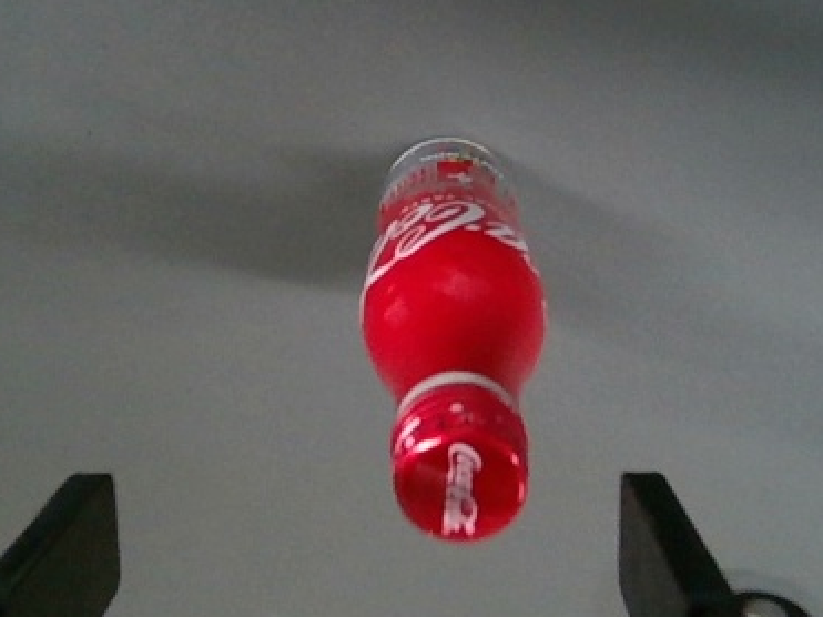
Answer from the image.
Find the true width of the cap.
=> Approx. 0.026 meters
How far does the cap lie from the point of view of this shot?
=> Approx. 0.163 meters
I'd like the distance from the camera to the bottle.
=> Approx. 0.210 meters
